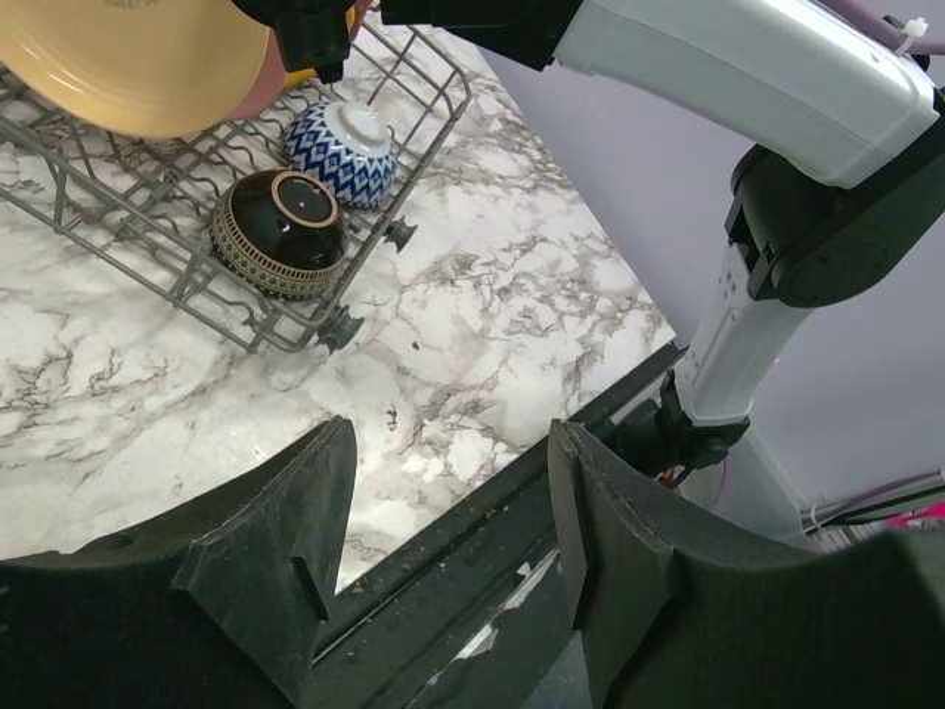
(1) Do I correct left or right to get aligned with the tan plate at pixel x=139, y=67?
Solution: left
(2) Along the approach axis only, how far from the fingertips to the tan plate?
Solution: 31.0cm
